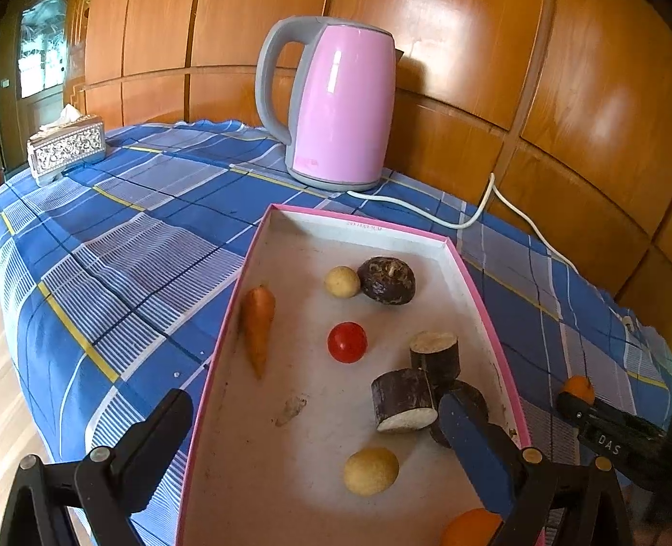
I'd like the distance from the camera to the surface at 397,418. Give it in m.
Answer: 0.137
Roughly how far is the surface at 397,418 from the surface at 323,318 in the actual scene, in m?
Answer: 0.097
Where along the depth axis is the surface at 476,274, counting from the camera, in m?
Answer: 0.318
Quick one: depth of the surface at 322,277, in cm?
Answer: 24.9
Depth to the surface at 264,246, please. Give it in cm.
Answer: 25.7
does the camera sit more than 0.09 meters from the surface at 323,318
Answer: Yep
